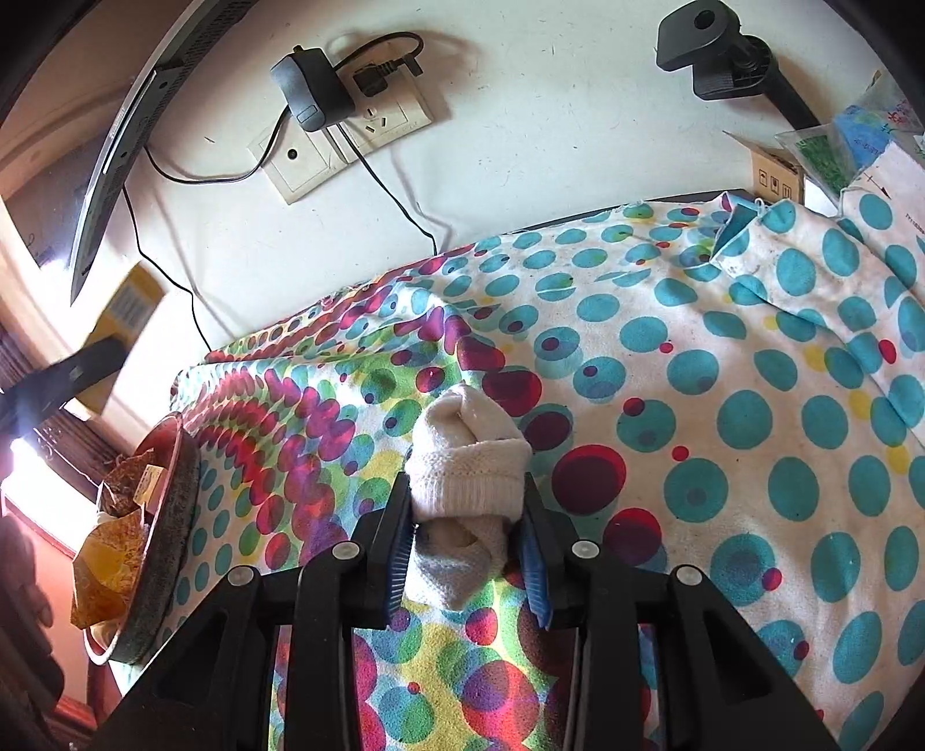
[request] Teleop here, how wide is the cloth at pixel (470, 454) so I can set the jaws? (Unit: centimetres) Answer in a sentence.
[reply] A gripper closing on the cloth at pixel (470, 454) needs an opening of about 3.3 centimetres.
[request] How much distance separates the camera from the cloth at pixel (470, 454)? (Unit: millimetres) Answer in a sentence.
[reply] The cloth at pixel (470, 454) sits 102 millimetres from the camera.
